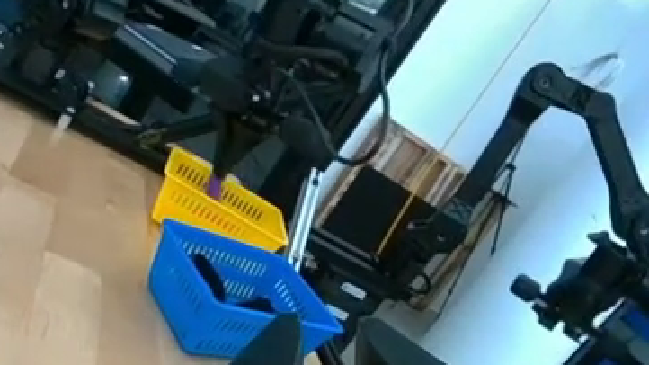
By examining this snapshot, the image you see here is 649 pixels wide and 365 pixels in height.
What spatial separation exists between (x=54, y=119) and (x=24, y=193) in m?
0.22

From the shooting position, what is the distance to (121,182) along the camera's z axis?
63.1 centimetres

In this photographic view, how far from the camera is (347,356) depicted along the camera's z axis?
22.45 inches

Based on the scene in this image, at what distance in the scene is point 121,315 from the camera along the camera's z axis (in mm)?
415

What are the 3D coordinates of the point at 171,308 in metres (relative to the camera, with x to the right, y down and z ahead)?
(-0.120, 0.098, 0.440)

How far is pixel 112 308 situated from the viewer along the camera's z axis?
1.356 ft

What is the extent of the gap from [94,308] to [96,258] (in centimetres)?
7.3

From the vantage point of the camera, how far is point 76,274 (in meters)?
0.42

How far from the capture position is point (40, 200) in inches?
19.12

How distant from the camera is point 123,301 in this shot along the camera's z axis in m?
0.43

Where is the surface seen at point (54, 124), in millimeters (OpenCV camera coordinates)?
(-312, -67, 654)

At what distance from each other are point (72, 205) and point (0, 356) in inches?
9.12

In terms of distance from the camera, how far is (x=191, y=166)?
0.65 meters

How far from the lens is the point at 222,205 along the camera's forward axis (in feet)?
2.04

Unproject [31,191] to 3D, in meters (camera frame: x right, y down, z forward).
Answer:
(-0.256, 0.007, 0.486)

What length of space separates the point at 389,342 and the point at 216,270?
0.43 meters

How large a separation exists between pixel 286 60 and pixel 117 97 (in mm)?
292

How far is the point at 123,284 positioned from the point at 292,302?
0.522ft
